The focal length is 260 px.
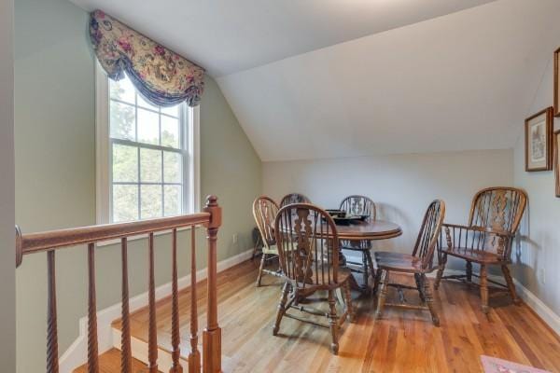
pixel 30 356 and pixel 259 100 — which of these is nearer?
pixel 30 356

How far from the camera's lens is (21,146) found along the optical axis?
164 cm

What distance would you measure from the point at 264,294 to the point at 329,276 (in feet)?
3.44

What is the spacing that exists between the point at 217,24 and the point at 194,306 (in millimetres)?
2112

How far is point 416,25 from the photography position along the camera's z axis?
216 centimetres

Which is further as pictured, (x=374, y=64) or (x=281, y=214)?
(x=374, y=64)

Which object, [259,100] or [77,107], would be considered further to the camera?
[259,100]

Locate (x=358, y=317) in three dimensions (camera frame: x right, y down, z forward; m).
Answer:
(0.66, 1.09, 2.15)

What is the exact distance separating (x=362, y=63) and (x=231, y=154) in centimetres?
194

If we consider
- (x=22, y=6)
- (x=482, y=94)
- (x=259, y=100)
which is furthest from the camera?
(x=259, y=100)

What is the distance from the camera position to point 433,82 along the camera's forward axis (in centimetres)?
252

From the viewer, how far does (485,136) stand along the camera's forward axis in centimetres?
280

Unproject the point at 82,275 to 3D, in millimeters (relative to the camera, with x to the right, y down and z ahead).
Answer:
(-1472, 665, 1927)

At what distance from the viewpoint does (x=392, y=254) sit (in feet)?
8.00

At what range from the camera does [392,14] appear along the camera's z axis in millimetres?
2023

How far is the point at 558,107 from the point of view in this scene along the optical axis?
6.25 feet

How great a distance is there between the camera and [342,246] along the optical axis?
309 centimetres

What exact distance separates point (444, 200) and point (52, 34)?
395 centimetres

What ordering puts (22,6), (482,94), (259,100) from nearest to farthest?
(22,6) → (482,94) → (259,100)

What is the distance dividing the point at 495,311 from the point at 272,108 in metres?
3.07

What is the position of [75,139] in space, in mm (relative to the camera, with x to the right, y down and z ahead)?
(-1507, -347, 1900)

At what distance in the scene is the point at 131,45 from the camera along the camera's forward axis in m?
2.18

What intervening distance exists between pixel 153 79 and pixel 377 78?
218 centimetres
